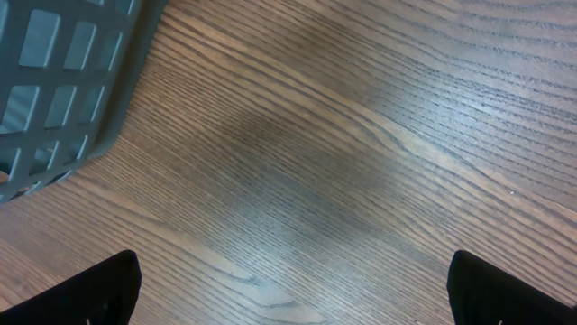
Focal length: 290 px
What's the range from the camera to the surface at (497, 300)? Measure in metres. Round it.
Its depth is about 0.07 metres.
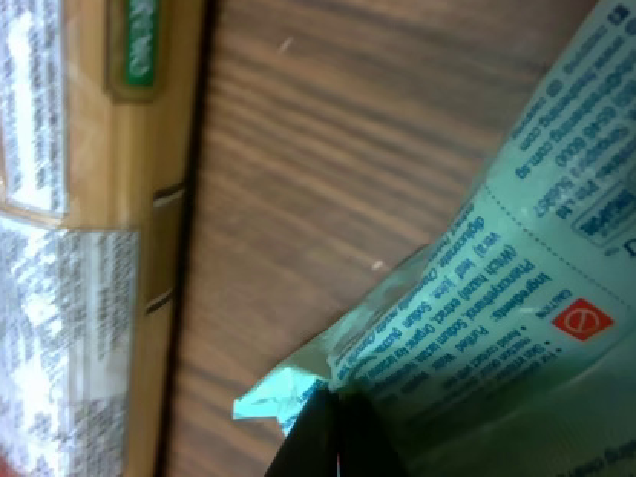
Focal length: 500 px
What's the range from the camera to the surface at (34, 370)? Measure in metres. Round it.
Its depth is about 0.12 metres.
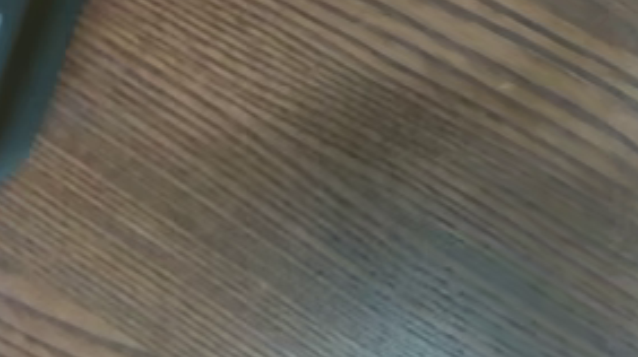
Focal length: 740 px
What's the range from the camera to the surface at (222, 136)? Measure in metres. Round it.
Its depth is about 0.25 metres.
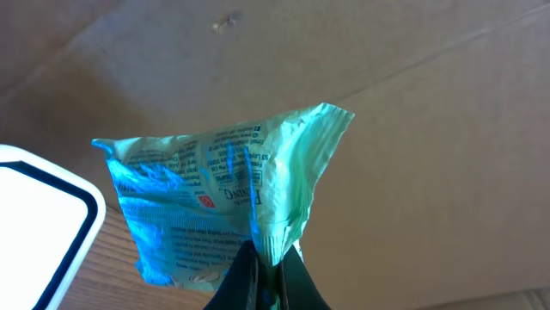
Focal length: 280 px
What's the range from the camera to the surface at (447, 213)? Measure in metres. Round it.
Its depth is about 0.36 metres.
